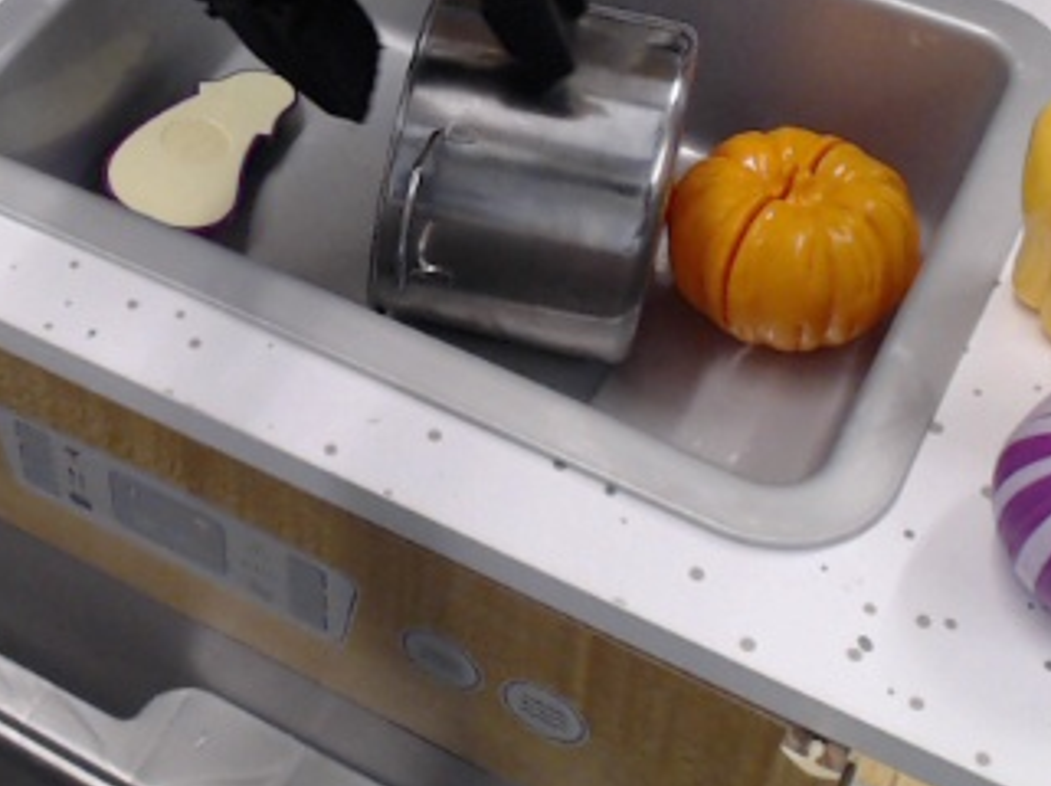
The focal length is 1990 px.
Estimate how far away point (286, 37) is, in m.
0.47
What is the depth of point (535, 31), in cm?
45.1
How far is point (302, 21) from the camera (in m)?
0.48
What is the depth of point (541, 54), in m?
0.46
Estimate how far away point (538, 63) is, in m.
0.46
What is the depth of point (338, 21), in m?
0.49
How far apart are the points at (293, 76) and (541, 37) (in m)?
0.07
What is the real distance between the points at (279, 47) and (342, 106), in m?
0.03
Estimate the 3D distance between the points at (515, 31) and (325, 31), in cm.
5.7
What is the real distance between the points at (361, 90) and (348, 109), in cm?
0.9
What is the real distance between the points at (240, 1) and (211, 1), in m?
0.008
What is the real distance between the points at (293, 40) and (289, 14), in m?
0.006
